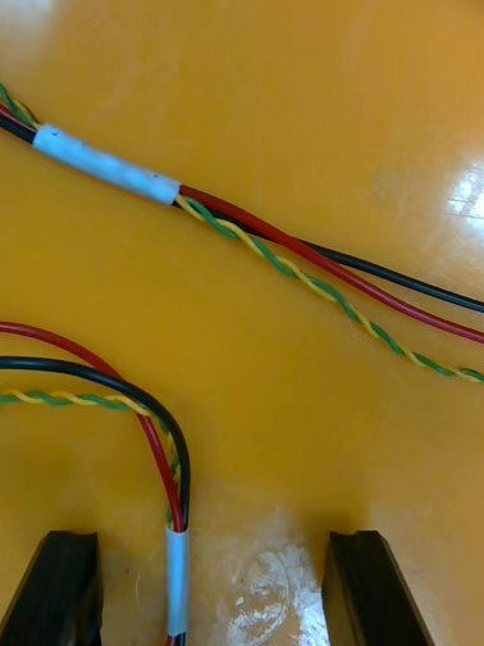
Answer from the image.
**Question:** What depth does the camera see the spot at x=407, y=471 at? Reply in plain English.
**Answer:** From the viewpoint of this photo, the spot at x=407, y=471 is 10.3 cm away.

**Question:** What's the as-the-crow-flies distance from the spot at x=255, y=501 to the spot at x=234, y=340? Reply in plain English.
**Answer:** From the spot at x=255, y=501 to the spot at x=234, y=340 it is 3.4 cm.

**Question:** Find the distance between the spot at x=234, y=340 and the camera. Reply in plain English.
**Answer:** The camera is separated from the spot at x=234, y=340 by 9.3 cm.

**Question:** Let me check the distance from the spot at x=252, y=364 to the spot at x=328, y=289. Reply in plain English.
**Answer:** The distance separating the spot at x=252, y=364 and the spot at x=328, y=289 is roughly 1.9 cm.

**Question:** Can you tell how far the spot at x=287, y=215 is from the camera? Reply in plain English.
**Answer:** The distance from the camera to the spot at x=287, y=215 is 8.8 cm.

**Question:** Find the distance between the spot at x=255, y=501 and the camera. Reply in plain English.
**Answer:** As far as I can tell, the spot at x=255, y=501 is 10.2 cm from the camera.

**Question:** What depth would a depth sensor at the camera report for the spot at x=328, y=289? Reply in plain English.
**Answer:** The spot at x=328, y=289 has a depth from the camera of 9.2 cm.

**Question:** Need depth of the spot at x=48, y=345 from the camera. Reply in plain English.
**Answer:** The spot at x=48, y=345 has a depth from the camera of 9.0 cm.

